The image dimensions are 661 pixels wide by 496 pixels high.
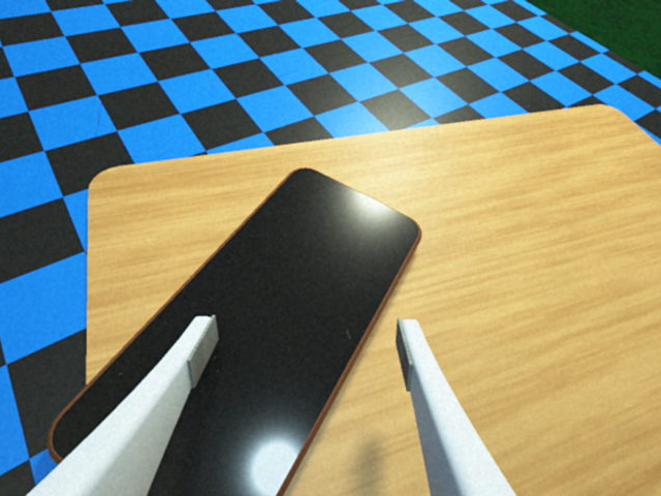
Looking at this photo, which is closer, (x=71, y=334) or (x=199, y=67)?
(x=71, y=334)

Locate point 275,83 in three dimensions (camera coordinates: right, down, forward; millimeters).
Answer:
(-36, -106, 239)

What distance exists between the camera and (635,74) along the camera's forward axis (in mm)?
306

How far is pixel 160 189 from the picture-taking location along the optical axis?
0.586 feet

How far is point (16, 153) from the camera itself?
182 millimetres

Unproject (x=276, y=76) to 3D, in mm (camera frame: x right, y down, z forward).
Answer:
(-35, -112, 243)

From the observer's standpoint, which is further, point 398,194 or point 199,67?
point 199,67

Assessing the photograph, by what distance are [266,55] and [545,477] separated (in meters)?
0.274

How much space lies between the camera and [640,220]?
0.207 m

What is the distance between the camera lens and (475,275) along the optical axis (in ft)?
0.566

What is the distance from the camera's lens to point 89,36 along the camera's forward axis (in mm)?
243

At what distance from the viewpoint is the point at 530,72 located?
287 mm

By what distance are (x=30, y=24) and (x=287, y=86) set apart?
0.569 feet

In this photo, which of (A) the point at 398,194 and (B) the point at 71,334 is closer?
(B) the point at 71,334

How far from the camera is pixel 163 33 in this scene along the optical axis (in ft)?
0.839

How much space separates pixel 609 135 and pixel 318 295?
0.779ft

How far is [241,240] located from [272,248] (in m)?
0.014
